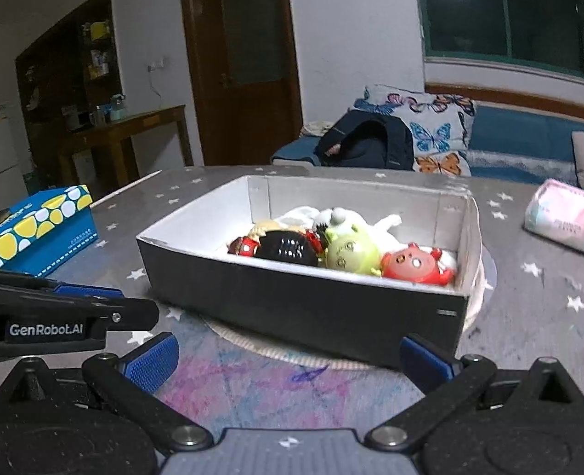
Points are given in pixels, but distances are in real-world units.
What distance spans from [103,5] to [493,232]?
3.599 m

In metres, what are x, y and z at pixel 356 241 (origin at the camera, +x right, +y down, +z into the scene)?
(0.055, 0.004, 0.290)

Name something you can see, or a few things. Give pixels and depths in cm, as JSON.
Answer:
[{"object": "red crab-like toy", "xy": [413, 263], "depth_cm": 25.3}, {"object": "round mat", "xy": [243, 335], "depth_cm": 27.5}]

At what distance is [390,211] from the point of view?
0.372m

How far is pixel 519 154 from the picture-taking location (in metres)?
1.557

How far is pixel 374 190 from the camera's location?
0.373 meters

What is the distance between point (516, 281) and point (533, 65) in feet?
8.653

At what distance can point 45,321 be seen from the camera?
98mm

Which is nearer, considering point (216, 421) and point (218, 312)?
point (216, 421)

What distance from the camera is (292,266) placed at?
0.227 meters

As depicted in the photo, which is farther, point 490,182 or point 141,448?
point 490,182

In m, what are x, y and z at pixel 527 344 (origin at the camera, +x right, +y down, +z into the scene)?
(0.191, 0.083, 0.218)

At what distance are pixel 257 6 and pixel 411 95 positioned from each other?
4.589ft

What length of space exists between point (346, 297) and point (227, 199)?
251mm

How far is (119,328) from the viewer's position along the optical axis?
0.525 feet

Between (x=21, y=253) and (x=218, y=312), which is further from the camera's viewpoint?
(x=21, y=253)

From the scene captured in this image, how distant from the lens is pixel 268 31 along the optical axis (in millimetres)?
2209

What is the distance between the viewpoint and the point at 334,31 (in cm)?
184.7
